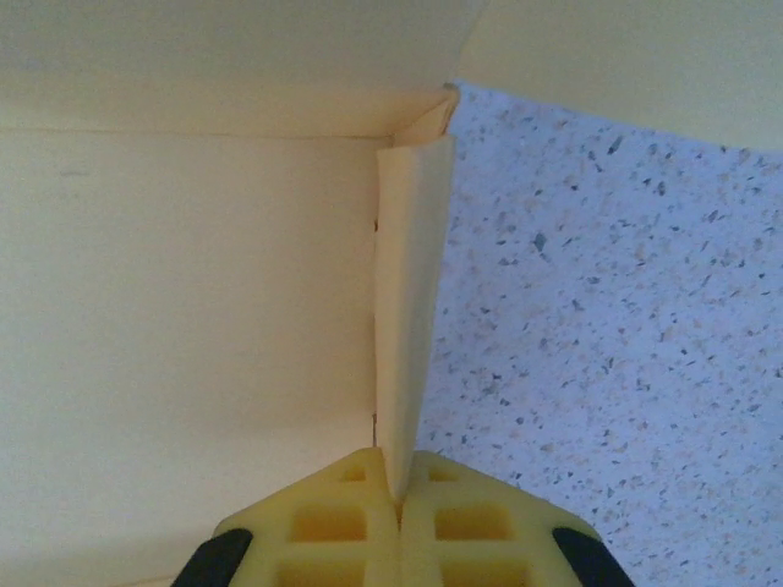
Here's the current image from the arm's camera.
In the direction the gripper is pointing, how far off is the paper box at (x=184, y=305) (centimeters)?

Looks like 1.3 centimeters.

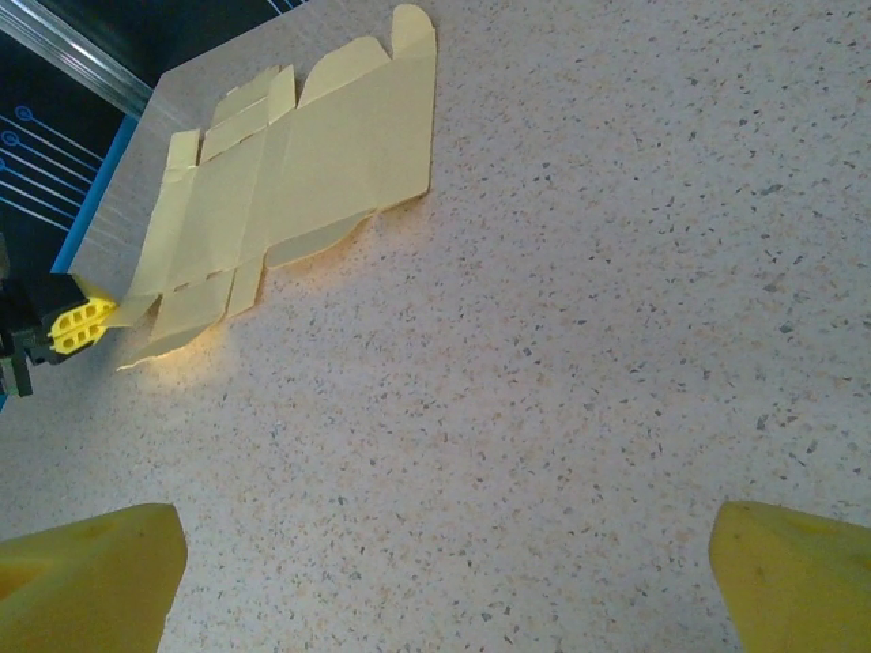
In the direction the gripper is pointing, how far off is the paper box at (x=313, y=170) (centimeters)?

Looks like 35.3 centimeters.

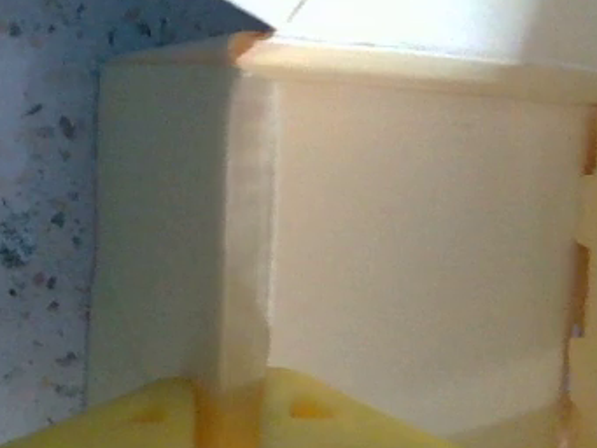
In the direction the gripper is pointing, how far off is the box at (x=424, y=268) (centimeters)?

Looks like 6.1 centimeters.

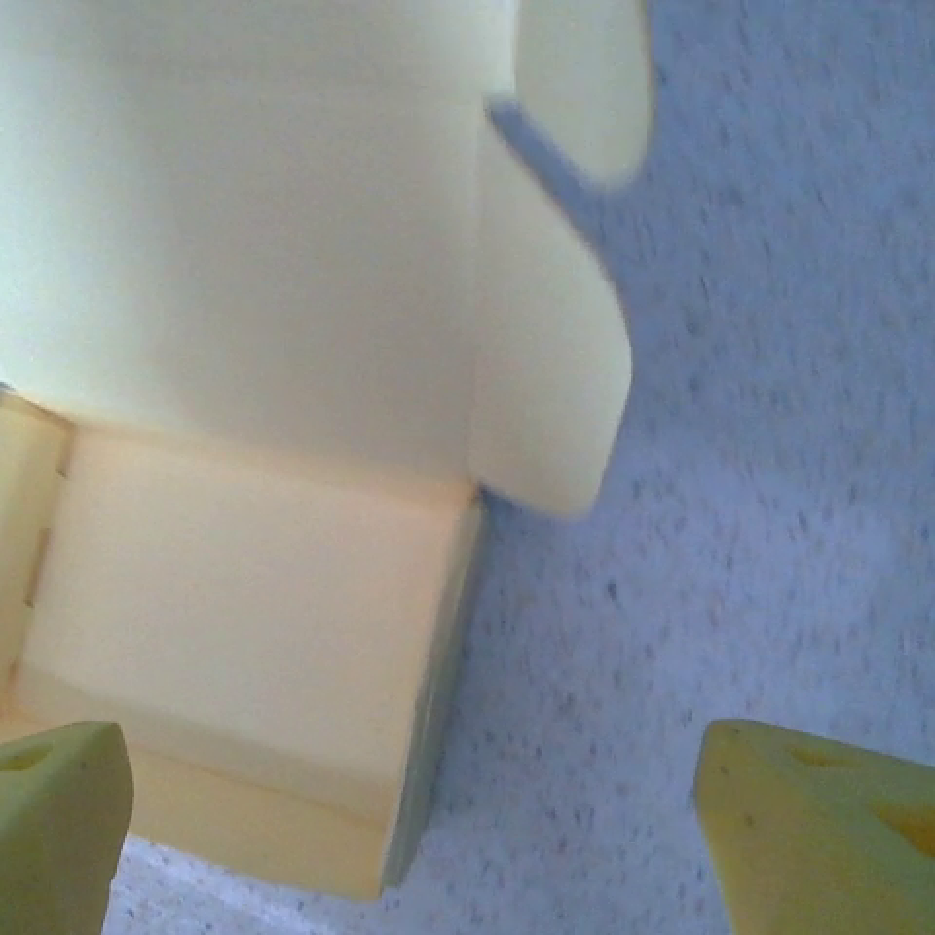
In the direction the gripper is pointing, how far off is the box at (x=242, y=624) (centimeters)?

Looks like 13.0 centimeters.

